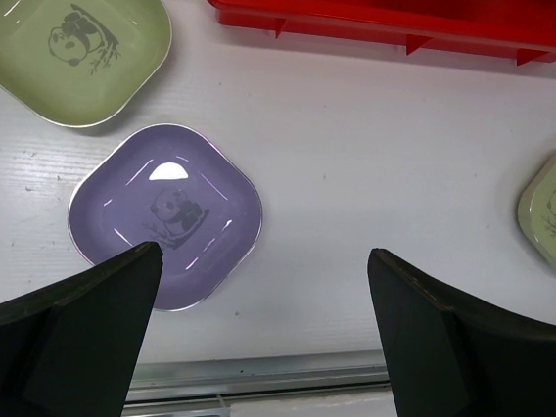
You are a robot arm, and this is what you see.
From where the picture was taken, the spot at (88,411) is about 10 centimetres away.
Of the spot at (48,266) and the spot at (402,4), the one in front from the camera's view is the spot at (48,266).
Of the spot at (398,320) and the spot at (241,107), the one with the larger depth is the spot at (241,107).
